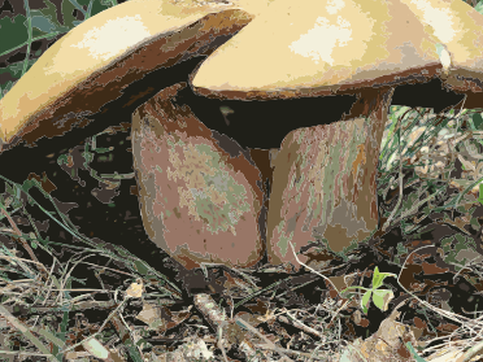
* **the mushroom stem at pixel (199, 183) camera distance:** 12.5 in
